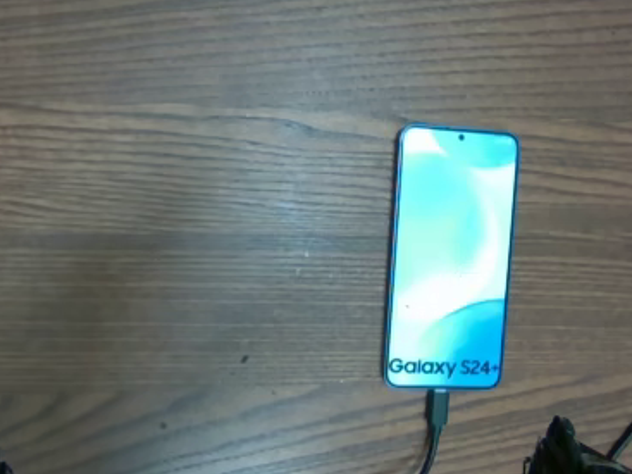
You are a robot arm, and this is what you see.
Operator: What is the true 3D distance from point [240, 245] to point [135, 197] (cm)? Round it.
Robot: Somewhere around 7 centimetres.
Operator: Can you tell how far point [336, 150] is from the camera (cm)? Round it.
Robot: Somewhere near 34 centimetres.
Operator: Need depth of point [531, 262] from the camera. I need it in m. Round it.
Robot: Roughly 0.37 metres from the viewpoint.
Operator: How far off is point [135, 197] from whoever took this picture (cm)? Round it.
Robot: Estimated at 31 centimetres.
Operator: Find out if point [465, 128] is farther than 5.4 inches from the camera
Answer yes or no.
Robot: yes
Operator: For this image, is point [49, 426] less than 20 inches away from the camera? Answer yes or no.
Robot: yes
